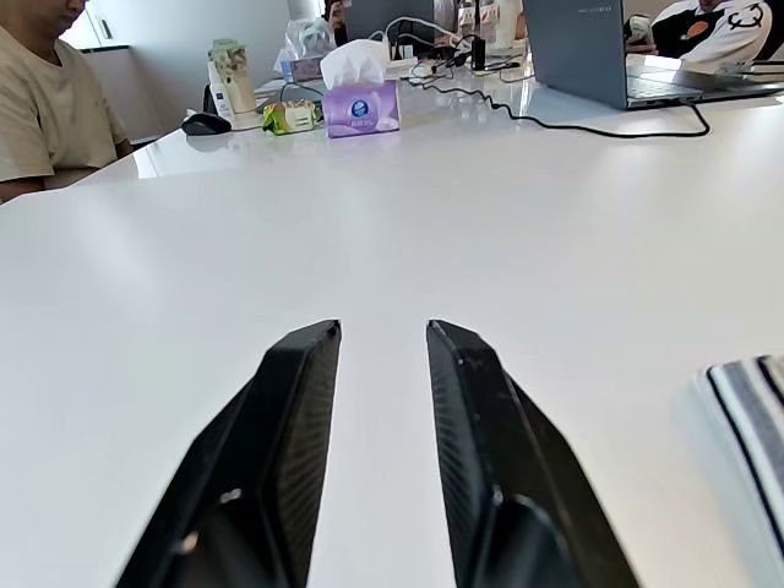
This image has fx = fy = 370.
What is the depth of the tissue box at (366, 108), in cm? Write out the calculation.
Physical size ~ 12.1 cm
Edges: (323, 114), (397, 105)
Size in pixels = sqrt((397 - 323)**2 + (114 - 105)**2) = 75 px
Distance = focal length * physical size / size in pixels = 370 * 12.1 / 75 = 59.7 cm
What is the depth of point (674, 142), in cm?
39.6
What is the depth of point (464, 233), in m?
0.297
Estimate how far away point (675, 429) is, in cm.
14.8
